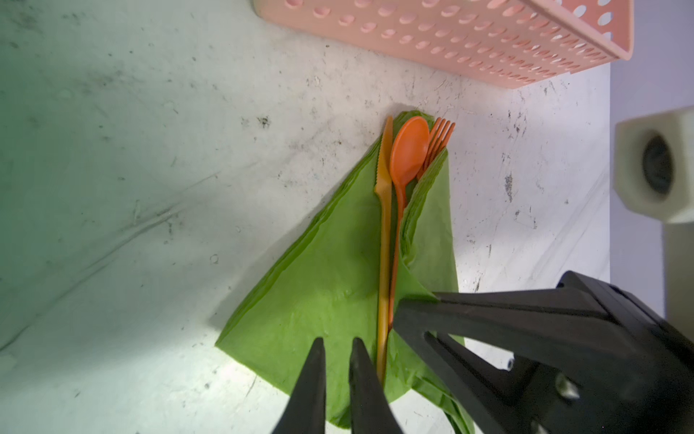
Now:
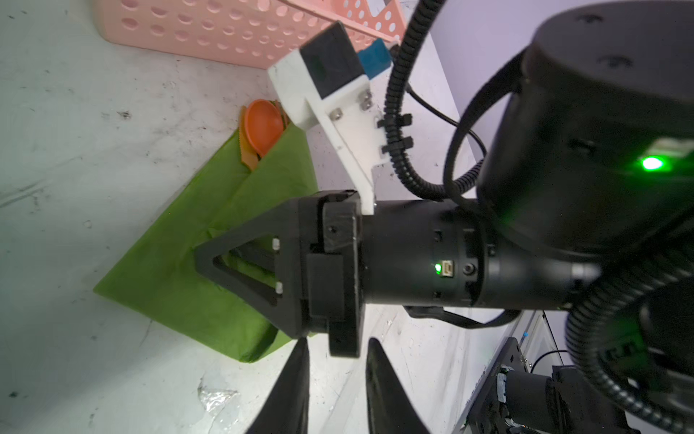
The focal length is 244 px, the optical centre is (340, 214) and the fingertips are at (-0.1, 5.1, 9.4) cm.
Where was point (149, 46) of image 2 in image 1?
[302, 26]
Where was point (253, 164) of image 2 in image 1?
[385, 195]
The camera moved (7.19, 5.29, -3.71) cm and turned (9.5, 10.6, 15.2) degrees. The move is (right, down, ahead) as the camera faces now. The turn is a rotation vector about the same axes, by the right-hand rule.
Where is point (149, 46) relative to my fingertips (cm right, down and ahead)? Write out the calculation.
In image 1: (302, 26)
Lens distortion: small
With the camera's turn undone = (302, 26) rotated by (-9.5, -10.6, -15.2) degrees = (219, 95)
Parallax in x = 219 - 149 = 70 px
Pixels from centre = 219 - 340 = -121 px
Depth = (focal length * move right - pixels from centre * move ahead) / parallax = (244 * 7.19 - (-121) * (-3.71)) / 70 = (1754.36 - 448.91) / 70 = 1305.45 / 70 = 18.6 cm
Right of the camera ~ -14.6 cm
Down from the camera ~ -12.0 cm
Offset = (right, down, depth) - fingertips = (-14.6, -12.0, 18.6) - (-0.1, 5.1, 9.4) = (-14.5, -17.1, 9.2) cm
Between the fingers? no
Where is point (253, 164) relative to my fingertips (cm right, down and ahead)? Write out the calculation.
In image 1: (385, 195)
Lens distortion: small
With the camera's turn undone = (385, 195) rotated by (-9.5, -10.6, -15.2) degrees = (339, 230)
Parallax in x = 339 - 253 = 86 px
Pixels from centre = 339 - 340 = -1 px
Depth = (focal length * move right - pixels from centre * move ahead) / parallax = (244 * 7.19 - (-1) * (-3.71)) / 86 = (1754.36 - 3.71) / 86 = 1750.65 / 86 = 20.4 cm
Right of the camera ~ -7.3 cm
Down from the camera ~ -3.9 cm
Offset = (right, down, depth) - fingertips = (-7.3, -3.9, 20.4) - (-0.1, 5.1, 9.4) = (-7.2, -9.0, 11.0) cm
Between the fingers? no
